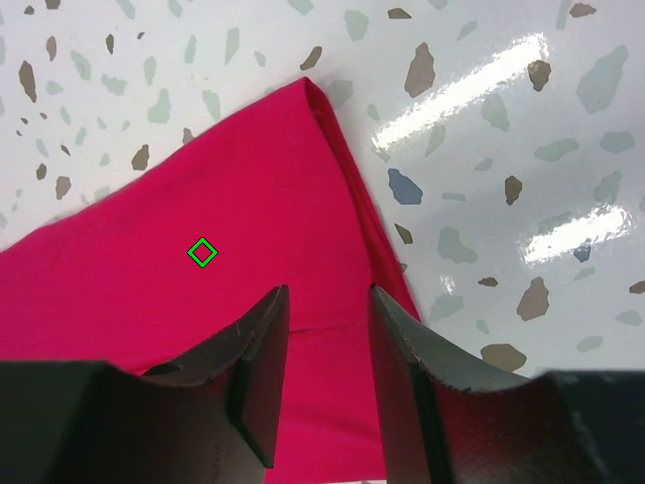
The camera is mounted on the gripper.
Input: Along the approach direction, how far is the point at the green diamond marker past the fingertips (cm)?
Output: 7.2
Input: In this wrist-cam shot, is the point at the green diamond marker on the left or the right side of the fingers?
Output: left
